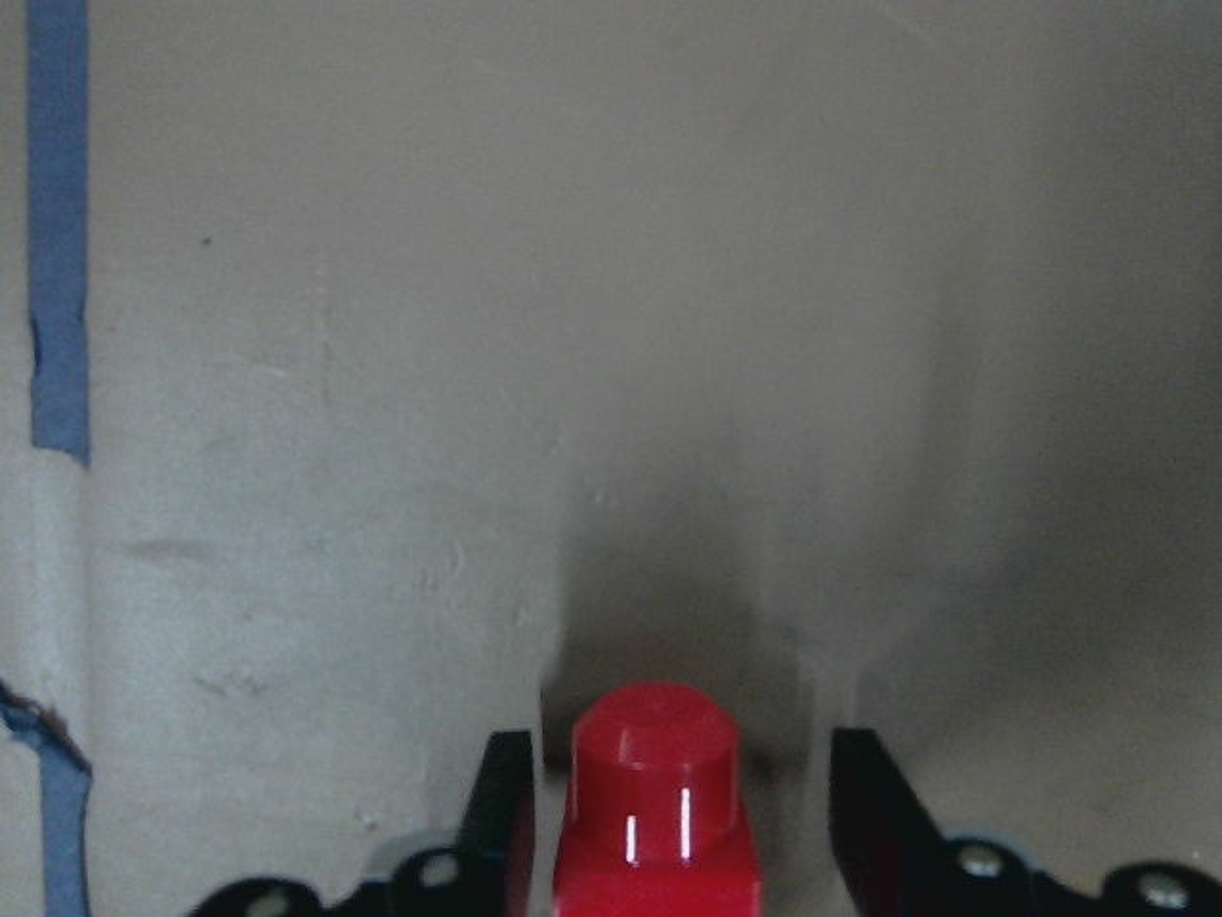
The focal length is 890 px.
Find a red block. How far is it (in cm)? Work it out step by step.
Position in the image: (655, 839)
Opposite edges: (568, 799), (739, 799)
Size in the image = 739 - 568 = 171 px
True size: about 2.7 cm
Depth = focal length * true size / size in the image = 890 * 2.7 / 171 = 14.1 cm
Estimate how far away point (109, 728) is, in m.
0.163
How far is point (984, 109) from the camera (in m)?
0.140
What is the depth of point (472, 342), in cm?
14.9
